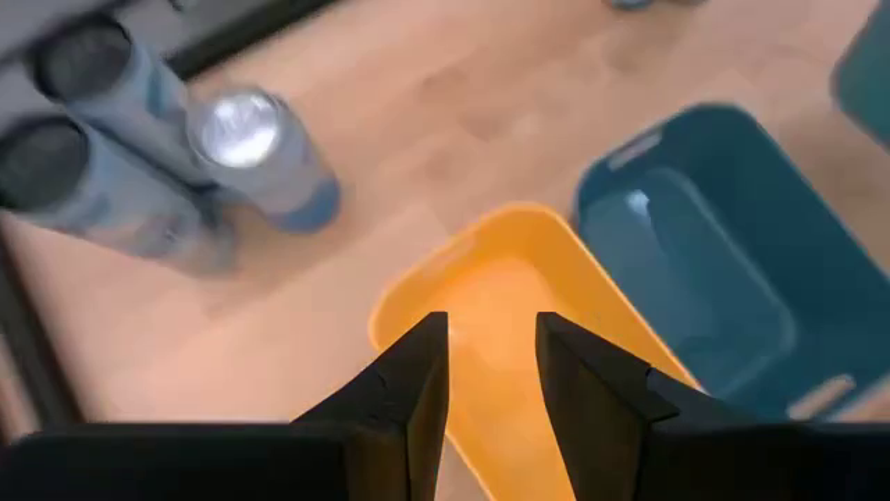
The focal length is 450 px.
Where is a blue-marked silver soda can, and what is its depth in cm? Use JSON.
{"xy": [248, 138], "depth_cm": 25.6}
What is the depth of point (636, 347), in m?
0.291
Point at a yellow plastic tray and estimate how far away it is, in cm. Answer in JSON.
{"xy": [515, 270], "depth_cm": 36.0}
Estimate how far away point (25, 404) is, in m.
0.327
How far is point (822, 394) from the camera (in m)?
0.284
